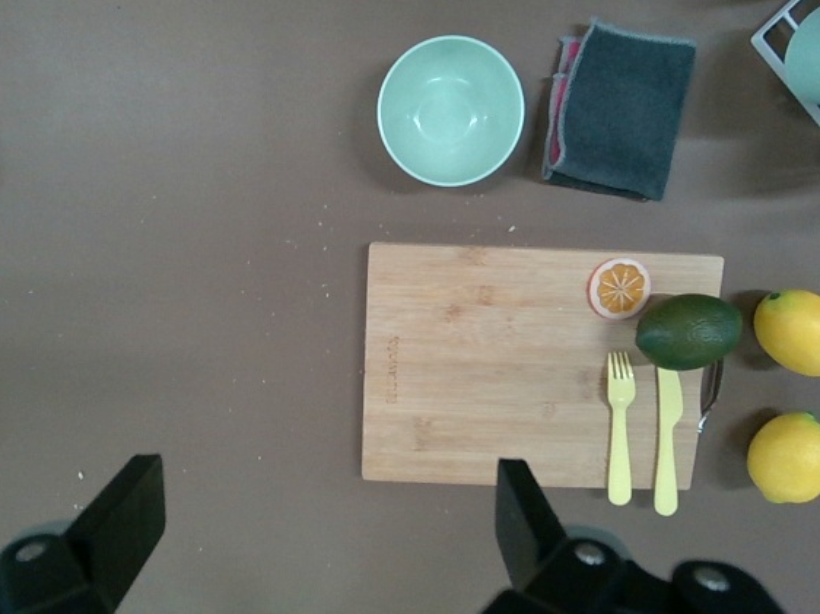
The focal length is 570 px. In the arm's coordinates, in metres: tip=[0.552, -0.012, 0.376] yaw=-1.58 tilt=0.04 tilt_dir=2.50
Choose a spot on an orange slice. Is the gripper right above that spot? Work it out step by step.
Orange slice: pixel (620, 282)
Spot straight below the gripper: (367, 271)
Gap right in the image ≈ 0.233 m
Gap up in the image ≈ -0.012 m
Image right, in the arm's axes = (cos(yaw), sin(yaw)) = (cos(-1.58), sin(-1.58)) = (-0.009, -1.000)
Image up, in the arm's axes = (-sin(yaw), cos(yaw)) = (1.000, -0.009)
Move = gap right × image right + gap up × image up = 0.233 × (-0.009, -1.000) + (-0.012) × (1.000, -0.009) = (-0.014, -0.233) m
New position = tip + move = (0.552, -0.012) + (-0.014, -0.233) = (0.538, -0.245) m
Distance to move = √((-0.014)² + (-0.233)²) = 0.233 m
Lined up (within 0.02 m)? 0.233 ≥ 0.02, so no
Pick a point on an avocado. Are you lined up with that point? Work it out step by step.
Avocado: pixel (685, 330)
Spot straight below the gripper: (367, 271)
Gap right in the image ≈ 0.267 m
Gap up in the image ≈ -0.045 m
Image right, in the arm's axes = (cos(yaw), sin(yaw)) = (cos(-1.58), sin(-1.58)) = (-0.009, -1.000)
Image up, in the arm's axes = (-sin(yaw), cos(yaw)) = (1.000, -0.009)
Move = gap right × image right + gap up × image up = 0.267 × (-0.009, -1.000) + (-0.045) × (1.000, -0.009) = (-0.047, -0.267) m
New position = tip + move = (0.552, -0.012) + (-0.047, -0.267) = (0.505, -0.279) m
Distance to move = √((-0.047)² + (-0.267)²) = 0.271 m
Lined up (within 0.02 m)? 0.271 ≥ 0.02, so no
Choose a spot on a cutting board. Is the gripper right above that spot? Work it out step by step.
Cutting board: pixel (488, 343)
Spot straight below the gripper: (367, 271)
Gap right in the image ≈ 0.114 m
Gap up in the image ≈ -0.071 m
Image right, in the arm's axes = (cos(yaw), sin(yaw)) = (cos(-1.58), sin(-1.58)) = (-0.009, -1.000)
Image up, in the arm's axes = (-sin(yaw), cos(yaw)) = (1.000, -0.009)
Move = gap right × image right + gap up × image up = 0.114 × (-0.009, -1.000) + (-0.071) × (1.000, -0.009) = (-0.072, -0.113) m
New position = tip + move = (0.552, -0.012) + (-0.072, -0.113) = (0.480, -0.125) m
Distance to move = √((-0.072)² + (-0.113)²) = 0.134 m
Lined up (within 0.02 m)? 0.134 ≥ 0.02, so no
